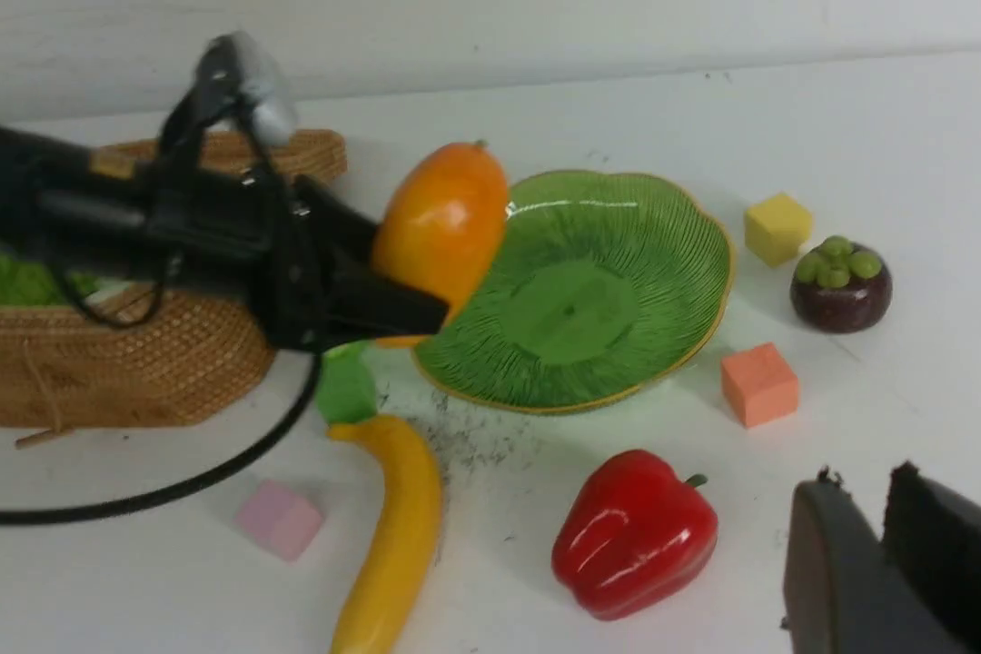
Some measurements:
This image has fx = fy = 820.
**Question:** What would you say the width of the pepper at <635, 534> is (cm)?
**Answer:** 8.4 cm.

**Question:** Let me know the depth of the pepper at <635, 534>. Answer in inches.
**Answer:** 16.9 in.

